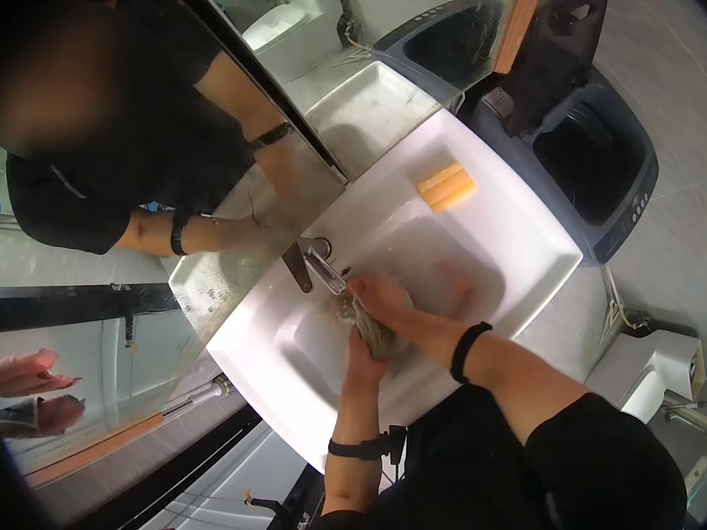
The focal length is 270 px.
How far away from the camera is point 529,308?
46.1cm

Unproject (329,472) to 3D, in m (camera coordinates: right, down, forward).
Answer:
(-0.047, 0.330, 0.338)

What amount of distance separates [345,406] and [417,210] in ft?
1.40

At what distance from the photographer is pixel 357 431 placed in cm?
37.4

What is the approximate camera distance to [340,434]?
0.38m

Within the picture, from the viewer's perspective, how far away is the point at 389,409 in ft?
1.74

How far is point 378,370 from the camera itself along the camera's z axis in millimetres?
449

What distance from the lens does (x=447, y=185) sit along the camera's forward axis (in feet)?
1.66

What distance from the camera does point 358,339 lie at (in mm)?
464

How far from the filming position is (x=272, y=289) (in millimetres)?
594

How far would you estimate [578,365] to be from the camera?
1.09 m

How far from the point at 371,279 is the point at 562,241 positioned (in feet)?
1.32

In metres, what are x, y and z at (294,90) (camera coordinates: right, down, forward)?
(-0.421, -1.152, 1.503)

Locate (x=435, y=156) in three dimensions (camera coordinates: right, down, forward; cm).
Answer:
(17.1, -23.2, 52.5)
